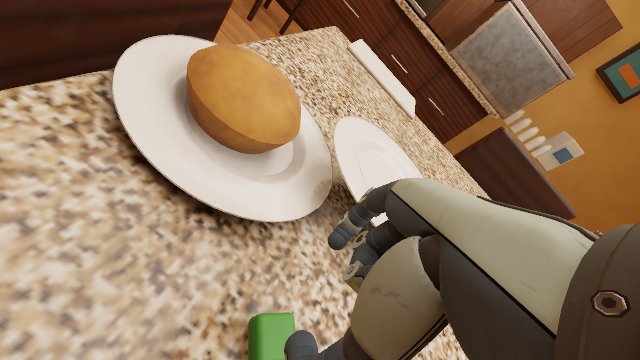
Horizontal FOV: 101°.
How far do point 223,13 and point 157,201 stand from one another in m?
0.470

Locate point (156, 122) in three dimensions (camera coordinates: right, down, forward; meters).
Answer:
(-0.116, -0.041, 0.186)

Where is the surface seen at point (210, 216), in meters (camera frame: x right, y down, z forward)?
(-0.079, 0.026, 0.190)

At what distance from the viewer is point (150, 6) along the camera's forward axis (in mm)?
353

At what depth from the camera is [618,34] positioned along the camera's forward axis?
3.153 m

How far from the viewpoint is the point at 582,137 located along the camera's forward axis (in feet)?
12.473

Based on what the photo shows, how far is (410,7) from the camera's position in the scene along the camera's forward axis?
8.235 feet

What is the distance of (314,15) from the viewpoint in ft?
9.214

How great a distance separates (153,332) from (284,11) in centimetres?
335.4

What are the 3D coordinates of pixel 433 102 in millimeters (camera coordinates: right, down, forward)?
(1206, -823, 2801)

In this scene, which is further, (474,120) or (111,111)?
(474,120)

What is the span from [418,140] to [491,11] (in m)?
2.656

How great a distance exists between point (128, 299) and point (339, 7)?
3163 millimetres

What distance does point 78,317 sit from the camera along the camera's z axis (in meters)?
0.121

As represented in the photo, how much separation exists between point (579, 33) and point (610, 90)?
0.903 m

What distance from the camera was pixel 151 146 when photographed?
0.570 ft

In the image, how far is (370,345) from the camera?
78 millimetres

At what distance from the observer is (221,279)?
171mm

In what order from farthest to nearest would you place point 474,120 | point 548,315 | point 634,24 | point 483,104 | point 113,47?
point 634,24 > point 474,120 > point 483,104 > point 113,47 > point 548,315

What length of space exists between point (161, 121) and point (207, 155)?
0.126ft

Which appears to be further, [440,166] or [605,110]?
[605,110]

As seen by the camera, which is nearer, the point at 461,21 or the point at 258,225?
the point at 258,225

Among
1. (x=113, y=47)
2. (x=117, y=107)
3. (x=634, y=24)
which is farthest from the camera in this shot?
(x=634, y=24)
